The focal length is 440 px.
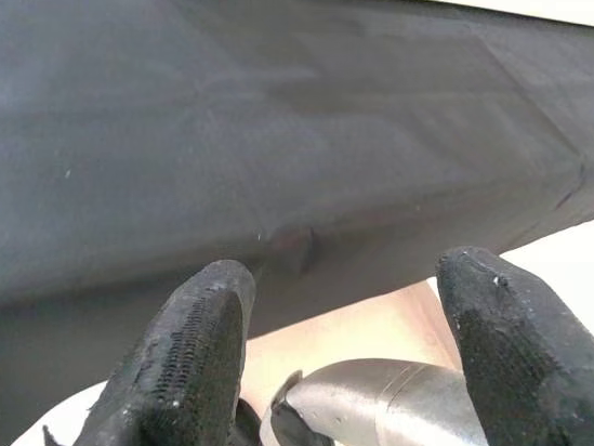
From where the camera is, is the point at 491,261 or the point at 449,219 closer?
the point at 491,261

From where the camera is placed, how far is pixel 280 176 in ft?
0.719

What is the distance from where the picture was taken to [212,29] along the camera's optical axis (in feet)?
0.826

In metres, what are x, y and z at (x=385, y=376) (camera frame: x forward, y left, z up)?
(0.400, -0.082, -0.142)

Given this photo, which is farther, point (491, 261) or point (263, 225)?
point (263, 225)

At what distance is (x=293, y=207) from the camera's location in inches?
8.44

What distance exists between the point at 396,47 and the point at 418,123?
71 mm

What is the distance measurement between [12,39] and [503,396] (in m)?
0.232

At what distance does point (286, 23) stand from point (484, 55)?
0.176 meters

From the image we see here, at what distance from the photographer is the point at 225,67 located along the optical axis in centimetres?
24.1

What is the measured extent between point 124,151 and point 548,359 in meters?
0.180

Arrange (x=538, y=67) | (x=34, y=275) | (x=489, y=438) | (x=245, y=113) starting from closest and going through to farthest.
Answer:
(x=489, y=438) < (x=34, y=275) < (x=245, y=113) < (x=538, y=67)

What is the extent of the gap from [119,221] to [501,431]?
153 millimetres

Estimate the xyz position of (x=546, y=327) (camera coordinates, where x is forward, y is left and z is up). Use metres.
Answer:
(0.064, -0.038, -0.016)

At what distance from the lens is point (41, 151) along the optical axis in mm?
179

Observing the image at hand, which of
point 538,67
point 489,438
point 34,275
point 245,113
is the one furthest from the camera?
point 538,67

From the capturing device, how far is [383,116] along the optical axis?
0.885ft

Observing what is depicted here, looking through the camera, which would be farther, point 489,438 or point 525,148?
point 525,148

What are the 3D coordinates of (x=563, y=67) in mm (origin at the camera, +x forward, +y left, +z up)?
(393, -246, 144)

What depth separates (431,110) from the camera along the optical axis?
29.1cm

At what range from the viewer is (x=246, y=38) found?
0.259 meters

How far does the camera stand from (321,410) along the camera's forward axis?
450mm

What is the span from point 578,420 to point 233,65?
0.760ft
